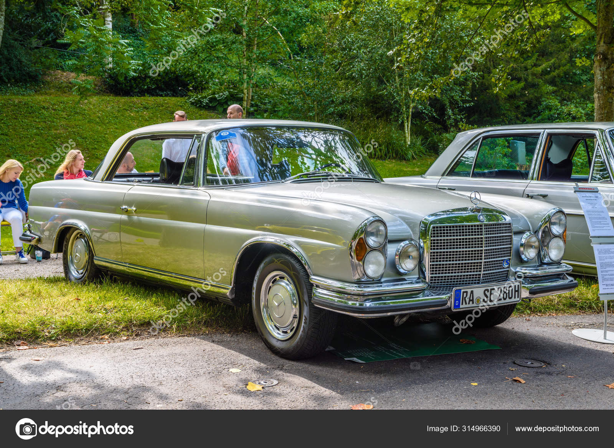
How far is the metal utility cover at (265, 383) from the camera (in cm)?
399.8
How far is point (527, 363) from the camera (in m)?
4.480
